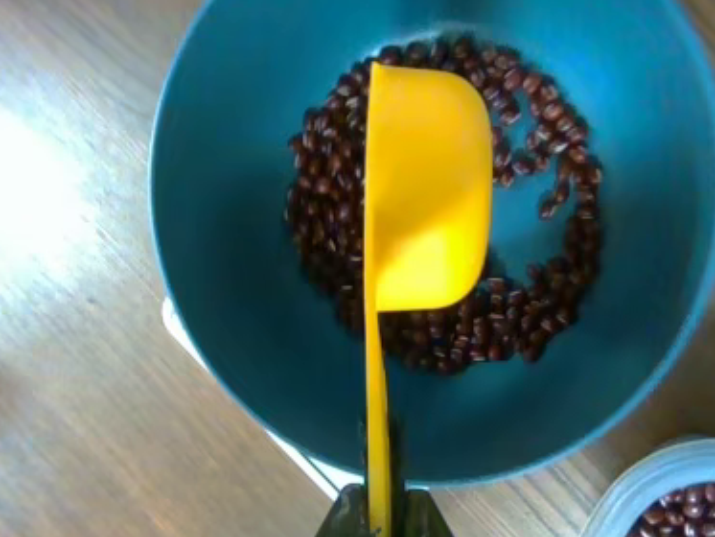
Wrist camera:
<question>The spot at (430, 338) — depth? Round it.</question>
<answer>Its depth is about 9 in.</answer>
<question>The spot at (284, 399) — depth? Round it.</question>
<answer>Its depth is about 8 in.</answer>
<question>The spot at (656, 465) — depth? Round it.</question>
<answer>Its depth is about 7 in.</answer>
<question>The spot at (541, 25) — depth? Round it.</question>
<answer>Its depth is about 8 in.</answer>
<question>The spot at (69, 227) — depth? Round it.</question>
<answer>Its depth is about 14 in.</answer>
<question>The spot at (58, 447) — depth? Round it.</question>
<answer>Its depth is about 15 in.</answer>
